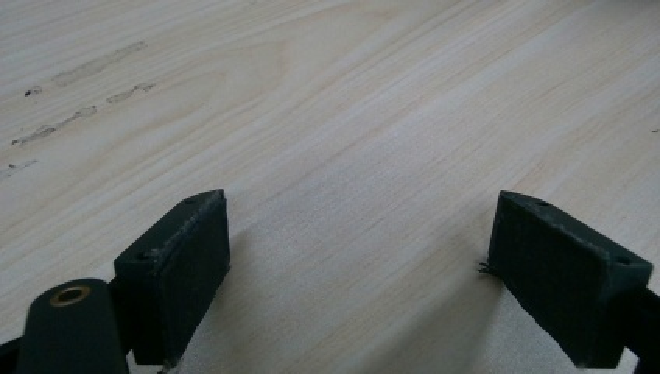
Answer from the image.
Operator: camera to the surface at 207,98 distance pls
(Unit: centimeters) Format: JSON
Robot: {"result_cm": 14.0}
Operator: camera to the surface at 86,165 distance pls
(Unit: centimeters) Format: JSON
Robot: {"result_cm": 12.6}
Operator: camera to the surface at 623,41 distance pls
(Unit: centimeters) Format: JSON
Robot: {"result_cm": 15.5}
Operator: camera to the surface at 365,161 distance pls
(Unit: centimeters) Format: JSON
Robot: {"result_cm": 12.6}
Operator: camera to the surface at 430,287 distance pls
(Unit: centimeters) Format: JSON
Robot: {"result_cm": 10.4}
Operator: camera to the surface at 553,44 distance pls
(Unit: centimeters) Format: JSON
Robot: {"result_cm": 15.4}
